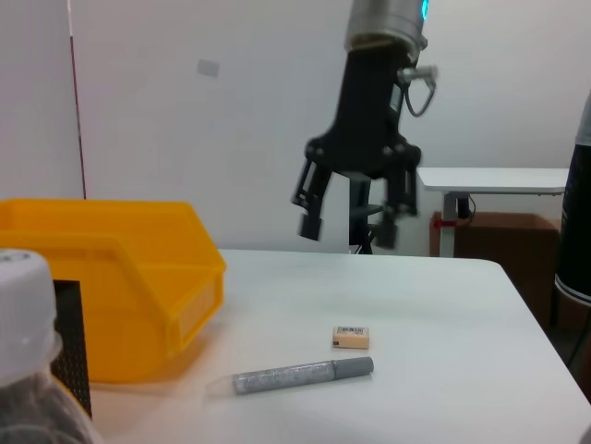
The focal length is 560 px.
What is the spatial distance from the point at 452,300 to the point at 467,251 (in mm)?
1852

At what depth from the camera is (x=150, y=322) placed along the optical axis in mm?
402

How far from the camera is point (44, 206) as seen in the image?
0.54m

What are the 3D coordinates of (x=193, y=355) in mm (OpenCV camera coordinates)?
(-81, 111, 480)

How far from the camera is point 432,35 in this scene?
2.58 m

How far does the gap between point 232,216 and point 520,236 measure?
1.79 metres

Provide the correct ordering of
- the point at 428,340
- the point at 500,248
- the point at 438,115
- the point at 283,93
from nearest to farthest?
the point at 428,340 < the point at 283,93 < the point at 500,248 < the point at 438,115

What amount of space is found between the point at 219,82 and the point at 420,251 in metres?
2.17

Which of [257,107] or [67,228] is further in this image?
[257,107]

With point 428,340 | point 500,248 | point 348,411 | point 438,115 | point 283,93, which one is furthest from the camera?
point 438,115

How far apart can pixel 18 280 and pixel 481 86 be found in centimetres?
273.6

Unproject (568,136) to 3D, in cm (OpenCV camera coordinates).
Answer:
(126.9, -40.1, 258.6)

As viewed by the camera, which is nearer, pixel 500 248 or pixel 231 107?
pixel 231 107

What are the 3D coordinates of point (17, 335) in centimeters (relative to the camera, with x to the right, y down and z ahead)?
(-4.8, 1.9, 10.0)

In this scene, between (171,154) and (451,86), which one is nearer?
(171,154)

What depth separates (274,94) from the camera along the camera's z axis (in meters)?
0.80

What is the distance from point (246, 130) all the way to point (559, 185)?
1553 millimetres

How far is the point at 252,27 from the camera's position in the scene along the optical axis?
78.2 cm

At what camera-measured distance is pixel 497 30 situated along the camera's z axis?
253.3cm

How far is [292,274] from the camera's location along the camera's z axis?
70.2cm

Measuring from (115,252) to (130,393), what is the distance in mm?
108

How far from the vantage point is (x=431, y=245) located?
2.70m

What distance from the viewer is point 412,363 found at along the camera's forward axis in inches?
18.17
